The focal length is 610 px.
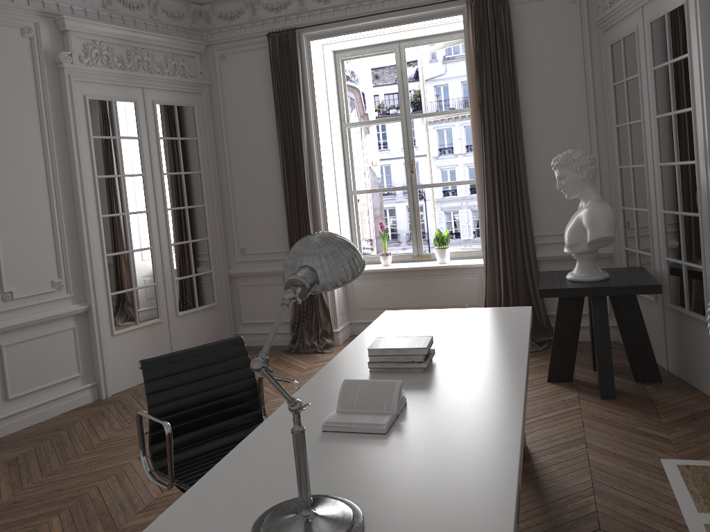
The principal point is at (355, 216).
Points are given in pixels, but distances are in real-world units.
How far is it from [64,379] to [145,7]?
11.0ft

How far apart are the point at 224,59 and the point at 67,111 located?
180cm

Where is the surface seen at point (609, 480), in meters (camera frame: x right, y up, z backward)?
(1.25, -1.30, -3.01)

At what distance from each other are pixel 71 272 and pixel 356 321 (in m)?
2.79

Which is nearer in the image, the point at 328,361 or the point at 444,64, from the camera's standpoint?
the point at 328,361

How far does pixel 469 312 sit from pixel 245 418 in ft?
4.90

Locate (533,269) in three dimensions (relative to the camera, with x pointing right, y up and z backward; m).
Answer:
(1.58, -0.47, -5.41)

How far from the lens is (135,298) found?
5.39 meters

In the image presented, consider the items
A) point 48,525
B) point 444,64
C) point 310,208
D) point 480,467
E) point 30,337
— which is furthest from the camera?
point 444,64

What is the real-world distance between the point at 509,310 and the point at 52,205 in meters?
3.59

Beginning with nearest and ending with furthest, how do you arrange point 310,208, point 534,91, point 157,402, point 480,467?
point 480,467, point 157,402, point 534,91, point 310,208

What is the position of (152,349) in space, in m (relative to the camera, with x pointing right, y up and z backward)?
(-1.82, -1.20, -5.52)

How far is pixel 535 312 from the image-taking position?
541 centimetres

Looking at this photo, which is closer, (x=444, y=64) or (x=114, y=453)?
(x=114, y=453)

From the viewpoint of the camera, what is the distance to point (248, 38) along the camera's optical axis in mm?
6161

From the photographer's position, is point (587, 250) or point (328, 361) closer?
point (587, 250)

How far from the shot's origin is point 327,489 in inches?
65.2

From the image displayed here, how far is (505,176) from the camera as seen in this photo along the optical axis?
544 cm

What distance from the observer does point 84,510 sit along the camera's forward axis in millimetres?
3214

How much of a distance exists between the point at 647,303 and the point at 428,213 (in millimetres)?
4817

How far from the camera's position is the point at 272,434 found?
6.79ft

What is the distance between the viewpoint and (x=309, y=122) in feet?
19.6

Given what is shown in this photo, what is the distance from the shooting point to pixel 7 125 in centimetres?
459
